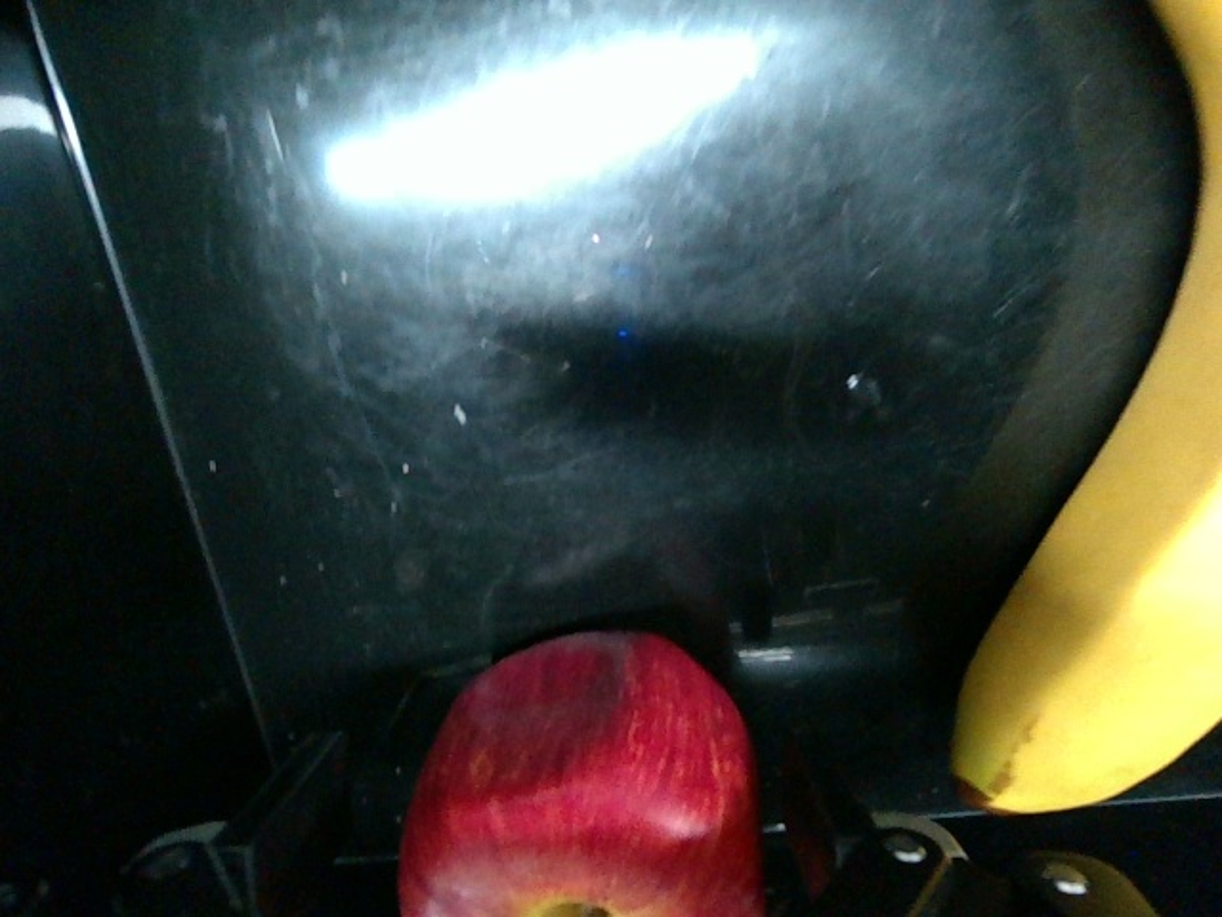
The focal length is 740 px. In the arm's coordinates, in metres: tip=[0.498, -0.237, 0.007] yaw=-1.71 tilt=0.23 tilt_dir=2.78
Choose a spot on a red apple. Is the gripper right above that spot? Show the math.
Red apple: at (573, 767)
Where the gripper would land: (577, 705)
Gap right in the picture ≈ 0.005 m
Gap up in the picture ≈ 0.028 m (measured parallel to the ground, though from here the point appears below the landing spot)
Picture right, in the arm's axes = (cos(yaw), sin(yaw)) = (cos(-1.71), sin(-1.71)) = (-0.139, -0.990)
Picture up, in the arm's axes = (-sin(yaw), cos(yaw)) = (0.990, -0.139)
Move = gap right × picture right + gap up × picture up = 0.005 × (-0.139, -0.990) + 0.028 × (0.990, -0.139) = (0.027, -0.009) m
Goal = tip + move = (0.498, -0.237) + (0.027, -0.009) = (0.525, -0.246) m
Distance to move = √(0.027² + (-0.009)²) = 0.028 m
Lined up (within 0.02 m)? 0.028 ≥ 0.02, so no
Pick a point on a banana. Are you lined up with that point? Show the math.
Banana: at (1127, 629)
Where the gripper would land: (577, 705)
Gap right in the picture ≈ 0.102 m
Gap up in the picture ≈ 0.041 m
Picture right, in the arm's axes = (cos(yaw), sin(yaw)) = (cos(-1.71), sin(-1.71)) = (-0.139, -0.990)
Picture up, in the arm's axes = (-sin(yaw), cos(yaw)) = (0.990, -0.139)
Move = gap right × picture right + gap up × picture up = 0.102 × (-0.139, -0.990) + 0.041 × (0.990, -0.139) = (0.026, -0.107) m
Goal = tip + move = (0.498, -0.237) + (0.026, -0.107) = (0.524, -0.344) m
Distance to move = √(0.026² + (-0.107)²) = 0.110 m
Lined up (within 0.02 m)? 0.110 ≥ 0.02, so no
